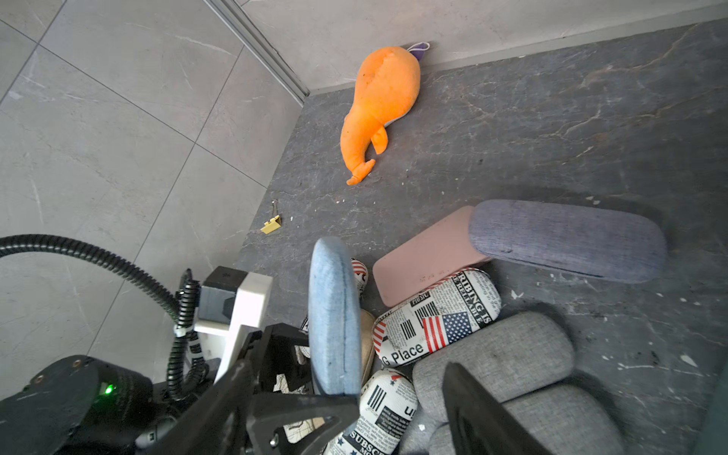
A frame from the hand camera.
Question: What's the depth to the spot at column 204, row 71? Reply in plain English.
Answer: Approximately 58.8 centimeters.

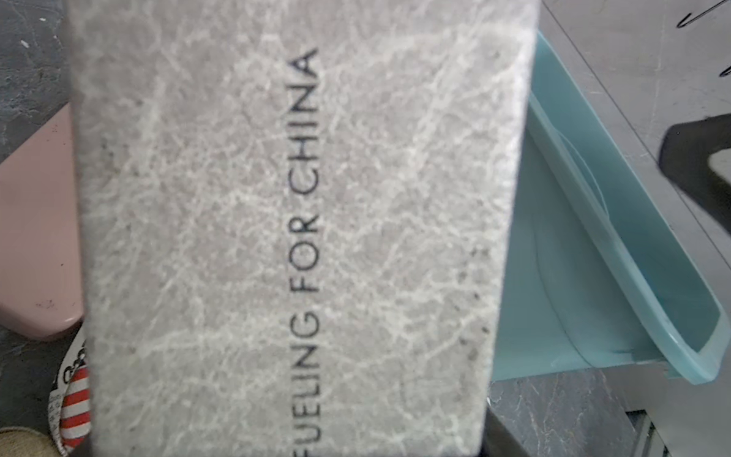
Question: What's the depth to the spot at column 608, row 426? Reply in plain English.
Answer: Approximately 58.7 centimeters.

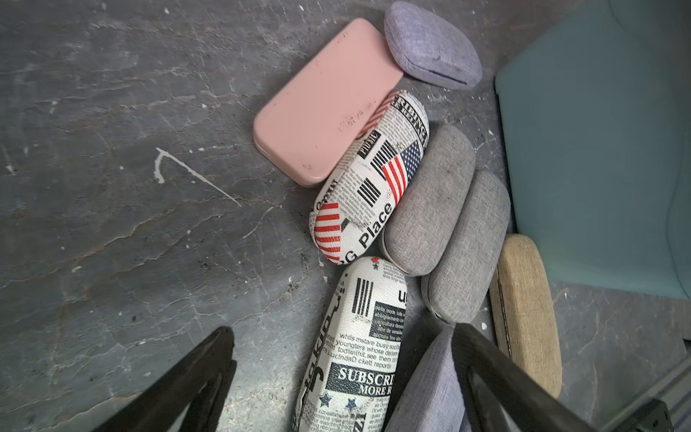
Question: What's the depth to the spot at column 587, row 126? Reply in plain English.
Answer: Approximately 23.3 centimeters.

